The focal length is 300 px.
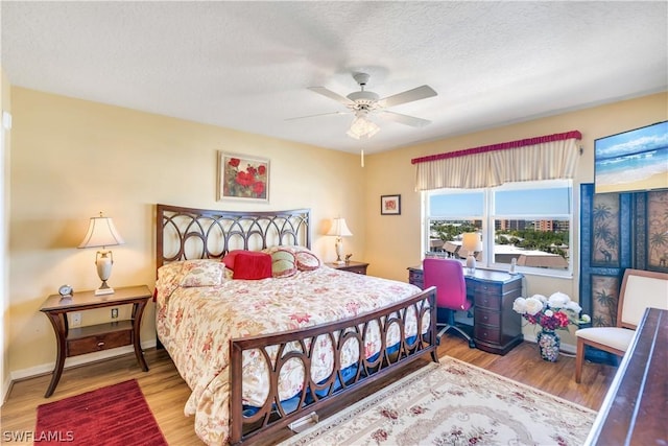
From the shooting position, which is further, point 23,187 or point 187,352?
point 23,187

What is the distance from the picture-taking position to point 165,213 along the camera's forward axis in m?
3.45

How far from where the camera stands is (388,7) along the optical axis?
170cm

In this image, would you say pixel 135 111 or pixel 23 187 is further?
pixel 135 111

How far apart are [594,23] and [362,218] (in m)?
4.08

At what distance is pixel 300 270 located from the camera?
3807 millimetres

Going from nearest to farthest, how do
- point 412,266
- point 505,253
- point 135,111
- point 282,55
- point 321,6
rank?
point 321,6 < point 282,55 < point 135,111 < point 505,253 < point 412,266

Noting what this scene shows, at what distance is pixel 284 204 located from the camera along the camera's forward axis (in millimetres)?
4504

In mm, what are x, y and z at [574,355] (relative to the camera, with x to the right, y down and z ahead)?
(2521, 1389, 3178)

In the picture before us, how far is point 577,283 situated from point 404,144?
2903 millimetres

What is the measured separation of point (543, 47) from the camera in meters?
2.08

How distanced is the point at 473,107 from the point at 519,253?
1910 mm

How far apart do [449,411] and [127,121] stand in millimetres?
4072

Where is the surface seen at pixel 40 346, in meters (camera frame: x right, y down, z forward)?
(-2.73, 1.14, 2.82)

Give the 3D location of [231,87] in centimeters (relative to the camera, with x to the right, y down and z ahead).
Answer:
(-93, -122, 273)

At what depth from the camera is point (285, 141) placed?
4.53 meters

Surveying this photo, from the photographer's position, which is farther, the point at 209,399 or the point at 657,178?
the point at 657,178

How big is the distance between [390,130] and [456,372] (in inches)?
114

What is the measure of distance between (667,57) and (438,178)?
2.42 m

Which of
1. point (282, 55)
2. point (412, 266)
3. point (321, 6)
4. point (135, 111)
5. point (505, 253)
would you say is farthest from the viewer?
point (412, 266)

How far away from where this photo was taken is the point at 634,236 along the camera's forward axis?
2.84 m

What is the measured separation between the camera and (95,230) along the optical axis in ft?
9.23

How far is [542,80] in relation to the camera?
2602mm
